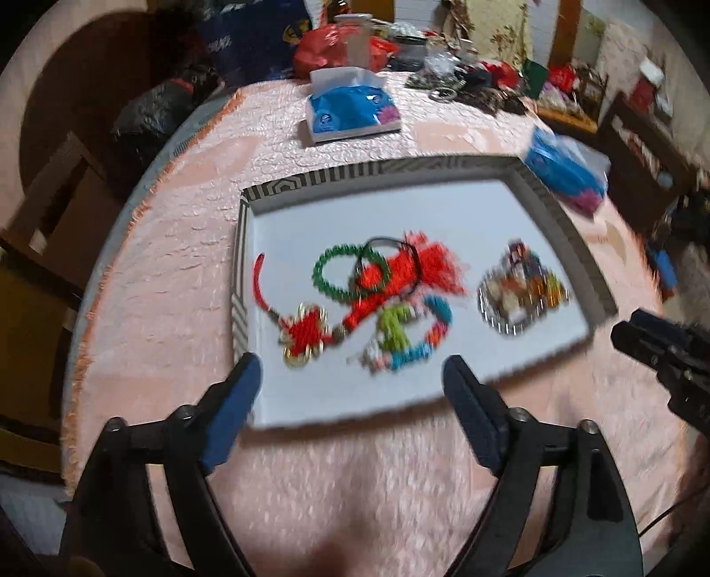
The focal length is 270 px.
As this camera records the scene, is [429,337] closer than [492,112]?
Yes

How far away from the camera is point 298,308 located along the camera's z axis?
22.1 cm

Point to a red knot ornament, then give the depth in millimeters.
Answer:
(306,333), 201 millimeters

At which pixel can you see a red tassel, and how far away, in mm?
(435,266), 232 mm

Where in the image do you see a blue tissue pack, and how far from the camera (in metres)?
(351,111), 0.322 metres

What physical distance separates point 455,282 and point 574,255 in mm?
147

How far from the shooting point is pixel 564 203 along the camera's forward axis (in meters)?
0.274

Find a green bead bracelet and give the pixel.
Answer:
[326, 275]

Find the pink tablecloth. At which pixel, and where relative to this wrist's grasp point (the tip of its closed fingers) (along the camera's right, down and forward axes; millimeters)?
[355, 488], offset (3, 103, 24)

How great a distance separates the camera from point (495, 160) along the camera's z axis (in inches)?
10.66

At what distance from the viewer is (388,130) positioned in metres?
0.346

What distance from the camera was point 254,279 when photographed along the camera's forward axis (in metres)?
0.236

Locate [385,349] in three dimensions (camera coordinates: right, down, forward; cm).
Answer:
(2.5, 4.2, 19.6)

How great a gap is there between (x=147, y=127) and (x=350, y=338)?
0.738 metres

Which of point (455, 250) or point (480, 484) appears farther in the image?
point (455, 250)

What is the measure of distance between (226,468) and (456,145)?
0.460 meters

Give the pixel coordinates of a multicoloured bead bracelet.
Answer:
(413, 337)

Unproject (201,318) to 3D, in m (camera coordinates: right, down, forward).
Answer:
(-0.138, 0.025, 0.226)

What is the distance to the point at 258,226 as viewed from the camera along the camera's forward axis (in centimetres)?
26.9

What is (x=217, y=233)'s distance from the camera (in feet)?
0.899

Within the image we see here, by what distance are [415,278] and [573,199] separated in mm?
280

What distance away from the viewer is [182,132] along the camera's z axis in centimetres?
45.1
